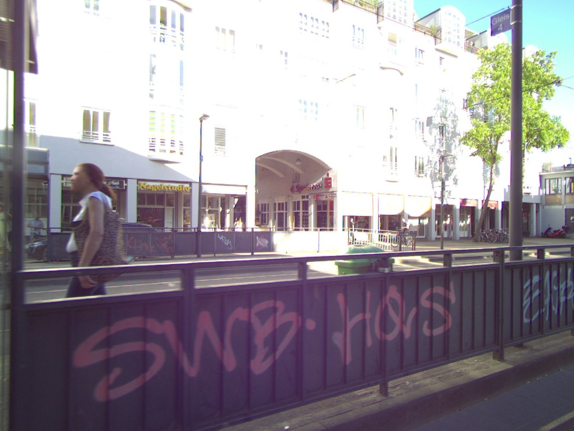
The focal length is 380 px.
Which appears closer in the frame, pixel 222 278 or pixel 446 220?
pixel 222 278

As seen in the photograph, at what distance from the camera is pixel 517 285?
366cm

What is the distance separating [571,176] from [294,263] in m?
45.3

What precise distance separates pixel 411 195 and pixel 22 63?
3066 cm

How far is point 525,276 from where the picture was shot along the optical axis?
12.2ft

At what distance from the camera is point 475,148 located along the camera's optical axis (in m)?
28.0

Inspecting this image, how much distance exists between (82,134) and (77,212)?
56.0 feet

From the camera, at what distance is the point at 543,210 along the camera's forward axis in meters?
40.5

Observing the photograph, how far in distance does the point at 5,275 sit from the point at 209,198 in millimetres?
15644

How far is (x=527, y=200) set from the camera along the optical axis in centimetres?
4070

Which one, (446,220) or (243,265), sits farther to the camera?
(446,220)

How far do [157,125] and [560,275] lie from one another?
18271mm

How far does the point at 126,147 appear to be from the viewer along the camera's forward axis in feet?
59.9

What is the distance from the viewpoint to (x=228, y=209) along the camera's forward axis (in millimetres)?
24466

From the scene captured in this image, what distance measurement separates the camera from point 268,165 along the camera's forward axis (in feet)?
101

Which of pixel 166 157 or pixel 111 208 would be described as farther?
pixel 166 157

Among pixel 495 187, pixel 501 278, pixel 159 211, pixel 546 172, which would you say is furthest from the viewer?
pixel 546 172

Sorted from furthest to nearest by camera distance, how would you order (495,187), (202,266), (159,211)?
1. (495,187)
2. (159,211)
3. (202,266)

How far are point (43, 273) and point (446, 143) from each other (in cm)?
3162

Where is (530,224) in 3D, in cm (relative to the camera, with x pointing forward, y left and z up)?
(4055, -2531, -87)

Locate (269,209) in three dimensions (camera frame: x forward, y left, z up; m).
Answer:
(33.10, 1.57, 0.49)

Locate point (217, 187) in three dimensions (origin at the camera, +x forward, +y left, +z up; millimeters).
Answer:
(21103, 3933, 1510)

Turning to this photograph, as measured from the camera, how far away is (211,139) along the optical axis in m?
20.9
